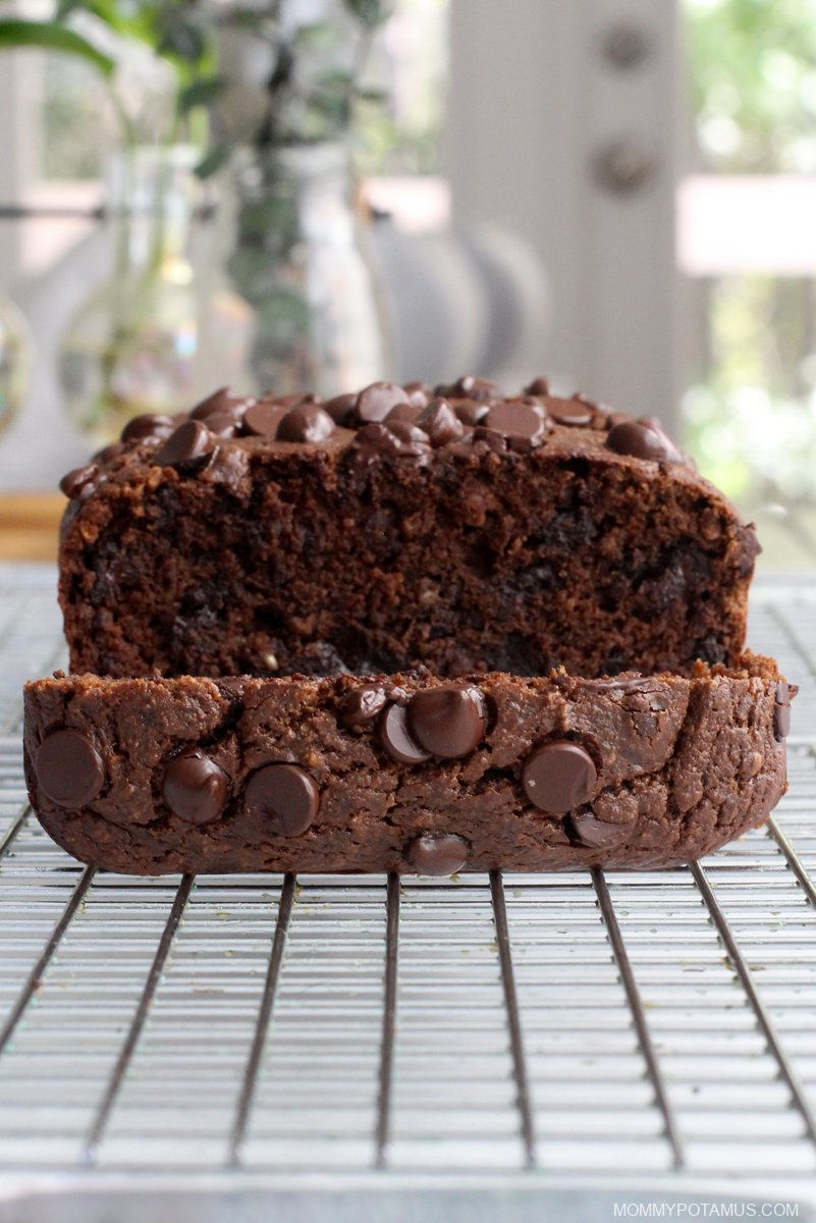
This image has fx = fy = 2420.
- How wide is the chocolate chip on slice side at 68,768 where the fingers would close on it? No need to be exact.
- 11mm.
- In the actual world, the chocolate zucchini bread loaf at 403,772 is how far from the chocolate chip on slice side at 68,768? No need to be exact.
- 47mm.
